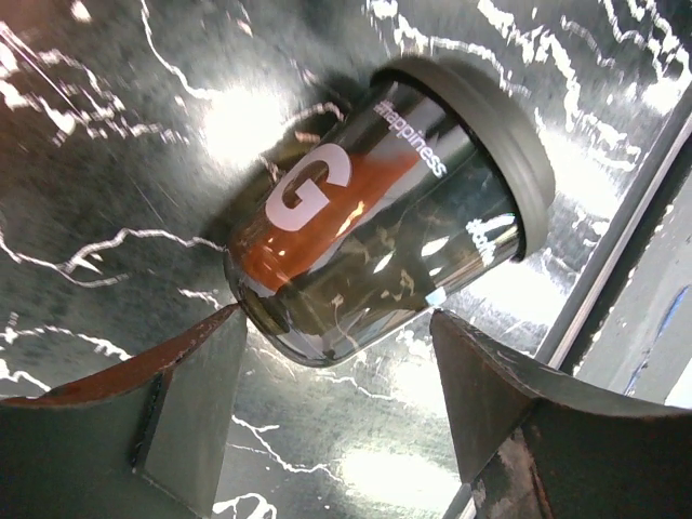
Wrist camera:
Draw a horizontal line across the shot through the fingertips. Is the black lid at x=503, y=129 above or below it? Above
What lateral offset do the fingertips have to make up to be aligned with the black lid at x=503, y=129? Right: 47 millimetres
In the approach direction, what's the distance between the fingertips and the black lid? Roughly 28 millimetres
